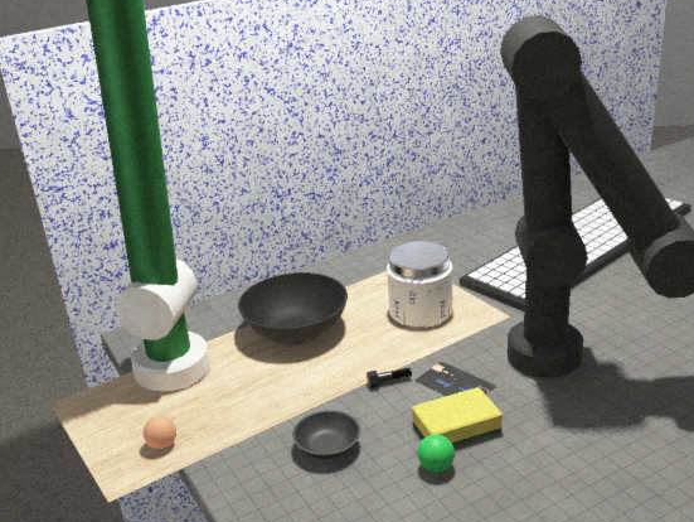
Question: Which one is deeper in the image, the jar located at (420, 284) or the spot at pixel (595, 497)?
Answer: The jar located at (420, 284)

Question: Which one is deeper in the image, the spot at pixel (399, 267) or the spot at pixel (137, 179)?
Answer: The spot at pixel (399, 267)

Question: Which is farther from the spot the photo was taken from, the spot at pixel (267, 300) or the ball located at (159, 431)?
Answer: The spot at pixel (267, 300)

